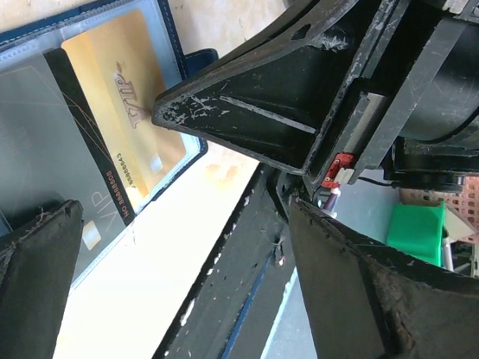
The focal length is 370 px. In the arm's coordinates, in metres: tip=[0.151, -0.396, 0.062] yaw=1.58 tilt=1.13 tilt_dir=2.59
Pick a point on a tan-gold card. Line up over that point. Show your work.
Tan-gold card: pixel (110, 53)
Where the gripper would land: (120, 203)
Error right in the picture ≈ -0.007 m
Error up in the picture ≈ 0.069 m
Picture right, in the arm's axes = (cos(yaw), sin(yaw)) = (cos(1.58), sin(1.58)) = (-0.009, 1.000)
Picture up, in the arm's axes = (-sin(yaw), cos(yaw)) = (-1.000, -0.009)
Move = error right × picture right + error up × picture up = -0.007 × (-0.009, 1.000) + 0.069 × (-1.000, -0.009) = (-0.069, -0.008) m
Target = tip + move = (0.151, -0.396) + (-0.069, -0.008) = (0.082, -0.404) m
Distance to move = √((-0.069)² + (-0.008)²) = 0.069 m
Already lined up (within 0.02 m)? 0.069 ≥ 0.02, so no
